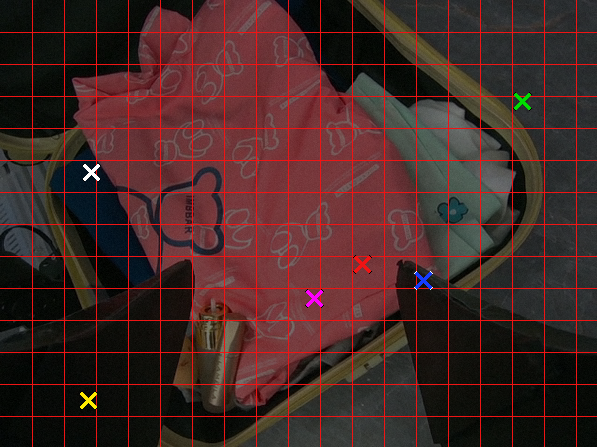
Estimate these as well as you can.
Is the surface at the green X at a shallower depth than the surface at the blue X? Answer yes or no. no
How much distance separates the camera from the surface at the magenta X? 27 cm
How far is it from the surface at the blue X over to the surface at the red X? 15 cm
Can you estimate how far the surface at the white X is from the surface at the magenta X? 29 cm
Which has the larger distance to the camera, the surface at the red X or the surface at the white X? the surface at the white X
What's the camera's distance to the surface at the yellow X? 7 cm
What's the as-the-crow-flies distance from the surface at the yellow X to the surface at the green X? 47 cm
